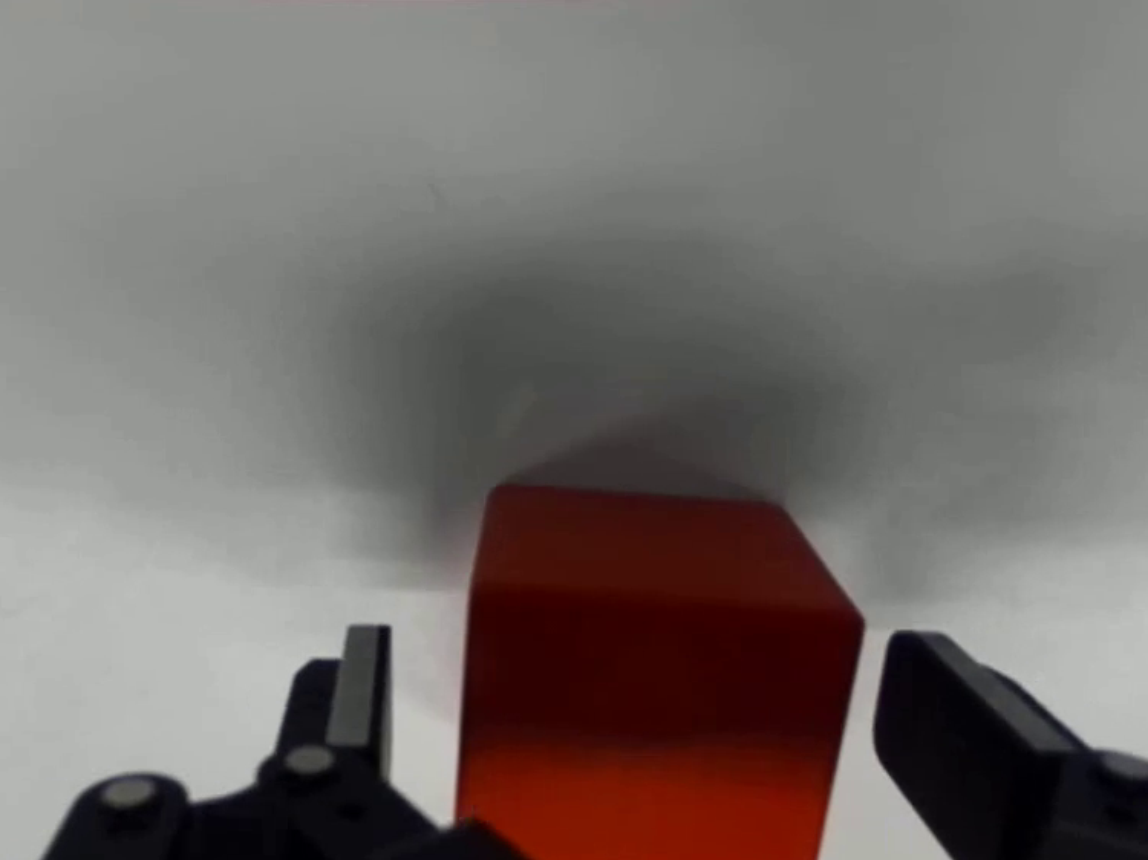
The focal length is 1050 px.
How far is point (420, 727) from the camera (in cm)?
19.8
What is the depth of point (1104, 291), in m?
0.161
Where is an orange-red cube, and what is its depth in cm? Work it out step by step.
Position in the image: (662, 825)
Edge pixels: (462, 687), (847, 715)
Span in the image = √((847 - 462)² + (715 - 687)²) = 386 px
True span ≈ 5.0 cm
Depth = focal length × true span / span in the image = 1050 × 5.0 / 386 = 13.6 cm
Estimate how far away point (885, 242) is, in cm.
16.2
